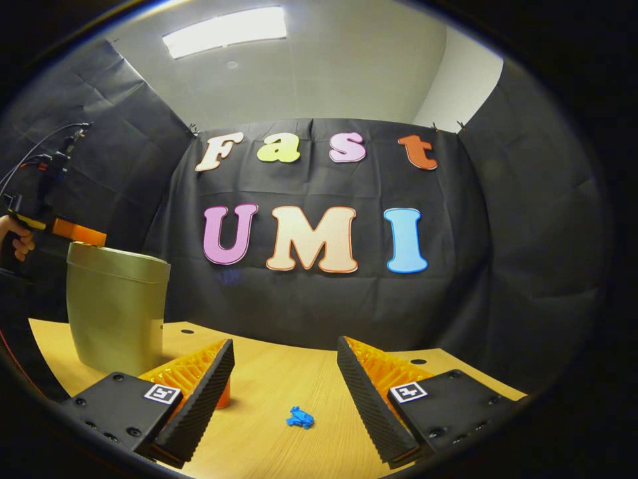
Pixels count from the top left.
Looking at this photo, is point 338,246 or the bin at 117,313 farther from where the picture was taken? point 338,246
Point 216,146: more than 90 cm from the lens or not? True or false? True
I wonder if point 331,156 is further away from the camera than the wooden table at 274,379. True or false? True
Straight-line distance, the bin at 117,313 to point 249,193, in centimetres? 82.0
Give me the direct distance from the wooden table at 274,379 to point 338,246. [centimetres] 55.6
